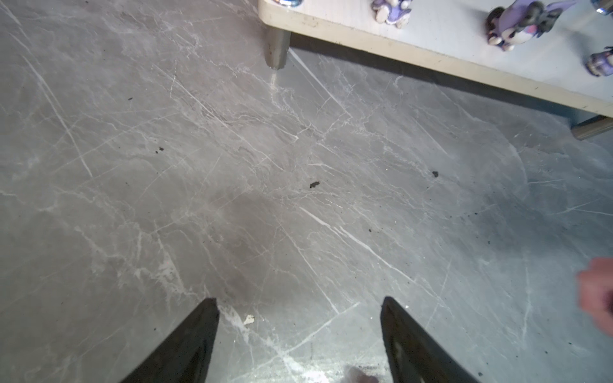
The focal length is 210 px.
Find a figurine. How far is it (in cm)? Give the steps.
Position in the image: (397, 18)
Opposite edges: (375, 14), (409, 14)
Apparent size = 409 − 375 = 34 px
Actual size ≈ 2.8 cm
Distance = focal length × actual size ÷ apparent size = 210 × 2.8 ÷ 34 = 17.3 cm
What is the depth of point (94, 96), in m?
0.182
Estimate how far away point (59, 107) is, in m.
0.174
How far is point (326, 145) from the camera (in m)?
0.220
